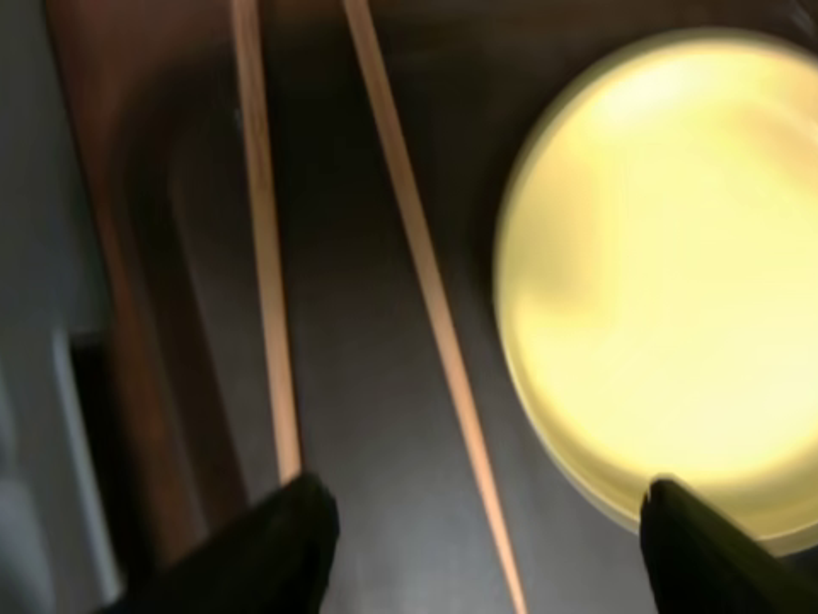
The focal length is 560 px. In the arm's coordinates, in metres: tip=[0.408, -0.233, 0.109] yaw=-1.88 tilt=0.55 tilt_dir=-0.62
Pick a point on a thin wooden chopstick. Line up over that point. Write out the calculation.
Thin wooden chopstick: at (367, 45)
Spot straight below the gripper: (428, 418)
Error right in the picture ≈ -0.025 m
Error up in the picture ≈ 0.135 m
Picture right, in the arm's axes = (cos(yaw), sin(yaw)) = (cos(-1.88), sin(-1.88)) = (-0.304, -0.953)
Picture up, in the arm's axes = (-sin(yaw), cos(yaw)) = (0.953, -0.304)
Move = error right · picture right + error up · picture up = -0.025 · (-0.304, -0.953) + 0.135 · (0.953, -0.304) = (0.136, -0.017) m
Target = tip + move = (0.408, -0.233) + (0.136, -0.017) = (0.544, -0.250) m
Distance to move = √(0.136² + (-0.017)²) = 0.137 m
Lined up before the move (within 0.02 m)? 0.137 ≥ 0.02, so no
